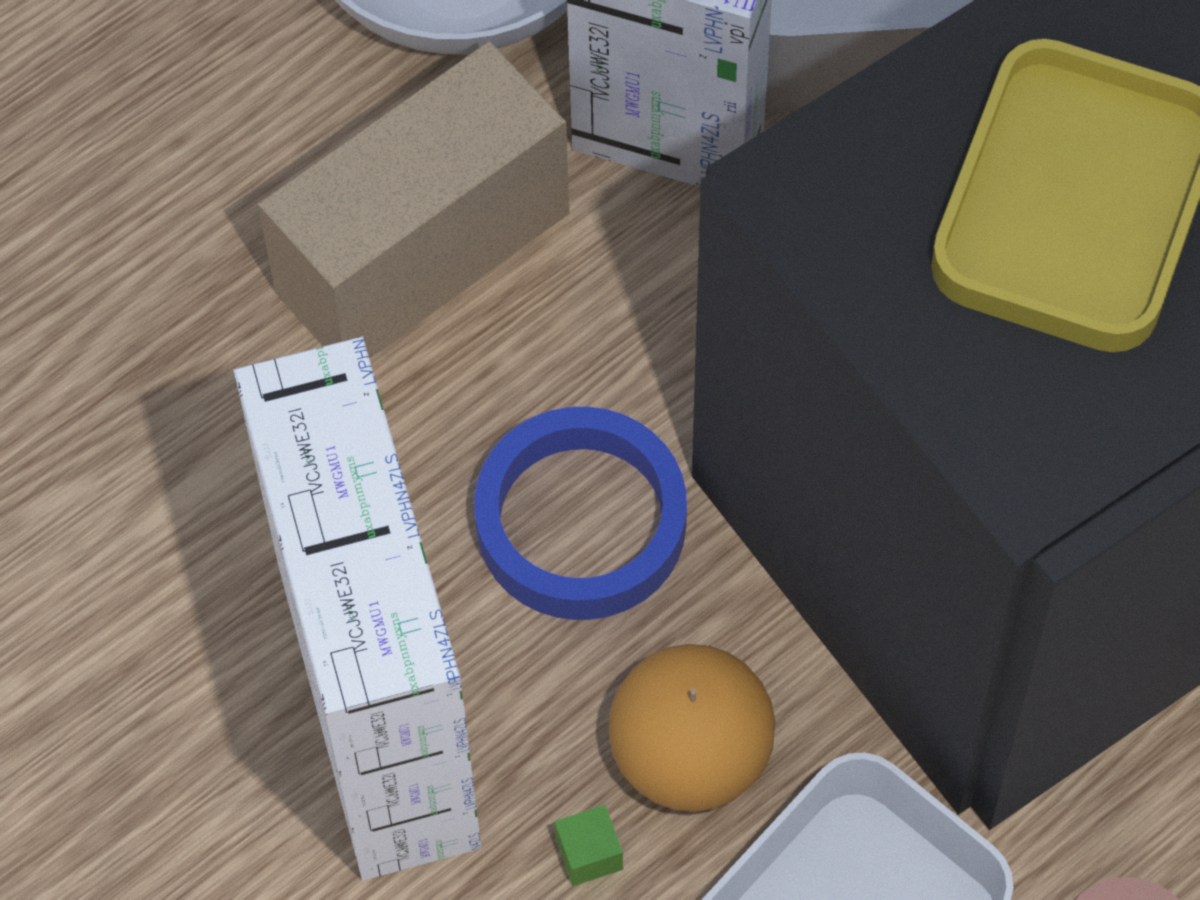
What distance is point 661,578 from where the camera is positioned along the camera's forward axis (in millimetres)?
1675

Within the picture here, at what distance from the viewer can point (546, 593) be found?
165.6cm

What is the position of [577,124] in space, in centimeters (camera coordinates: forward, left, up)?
(175.5, 1.1, 15.7)

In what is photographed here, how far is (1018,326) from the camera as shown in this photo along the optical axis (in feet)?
4.656

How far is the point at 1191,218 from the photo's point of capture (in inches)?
55.94

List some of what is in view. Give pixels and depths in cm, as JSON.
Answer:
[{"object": "block", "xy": [589, 845], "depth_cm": 160.5}]

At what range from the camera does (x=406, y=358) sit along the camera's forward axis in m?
1.734

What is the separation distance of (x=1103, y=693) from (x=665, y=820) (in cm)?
21.2

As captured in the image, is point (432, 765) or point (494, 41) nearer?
point (432, 765)

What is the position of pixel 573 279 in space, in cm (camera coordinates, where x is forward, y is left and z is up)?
(175.1, 1.3, 8.2)

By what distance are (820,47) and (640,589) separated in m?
0.280

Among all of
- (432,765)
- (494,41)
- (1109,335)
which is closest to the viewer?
(1109,335)

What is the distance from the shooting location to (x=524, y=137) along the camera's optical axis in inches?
66.16

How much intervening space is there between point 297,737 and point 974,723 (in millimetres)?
319

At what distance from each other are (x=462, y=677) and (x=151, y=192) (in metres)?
0.299

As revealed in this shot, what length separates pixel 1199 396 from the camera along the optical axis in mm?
1406

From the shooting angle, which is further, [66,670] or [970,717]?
[66,670]

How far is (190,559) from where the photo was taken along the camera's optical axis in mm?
1691
